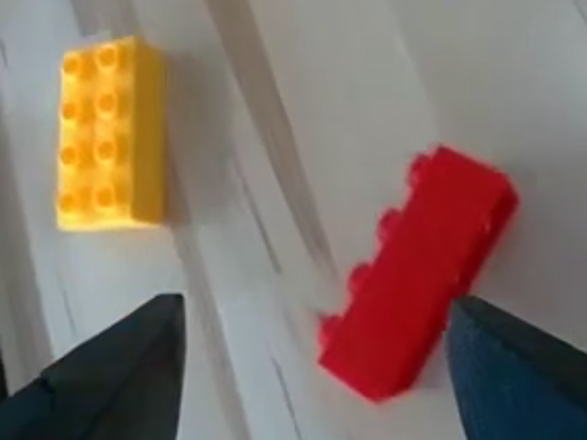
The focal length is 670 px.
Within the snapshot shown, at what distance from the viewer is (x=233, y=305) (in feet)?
0.705

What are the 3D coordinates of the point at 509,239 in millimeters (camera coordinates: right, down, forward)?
(59, 5, 184)

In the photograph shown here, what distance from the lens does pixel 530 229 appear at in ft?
0.598

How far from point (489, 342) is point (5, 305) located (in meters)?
0.214

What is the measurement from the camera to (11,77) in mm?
271

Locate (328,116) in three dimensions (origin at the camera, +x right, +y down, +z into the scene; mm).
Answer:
(11, -33, 211)

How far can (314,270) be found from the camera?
20.6 centimetres

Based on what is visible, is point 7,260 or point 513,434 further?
point 7,260

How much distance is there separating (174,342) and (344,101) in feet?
0.433

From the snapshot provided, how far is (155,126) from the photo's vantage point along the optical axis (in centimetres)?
22.9

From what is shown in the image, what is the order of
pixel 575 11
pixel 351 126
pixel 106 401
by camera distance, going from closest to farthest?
pixel 106 401 → pixel 575 11 → pixel 351 126

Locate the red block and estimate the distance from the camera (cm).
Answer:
(419, 268), 16.2 cm

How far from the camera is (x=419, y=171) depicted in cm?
16.6

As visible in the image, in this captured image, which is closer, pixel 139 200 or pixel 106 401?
pixel 106 401

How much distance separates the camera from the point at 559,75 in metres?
0.185

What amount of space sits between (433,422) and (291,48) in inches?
4.87

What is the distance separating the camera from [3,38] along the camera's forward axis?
276 millimetres

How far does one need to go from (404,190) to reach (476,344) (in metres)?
0.104

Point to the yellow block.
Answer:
[110, 132]
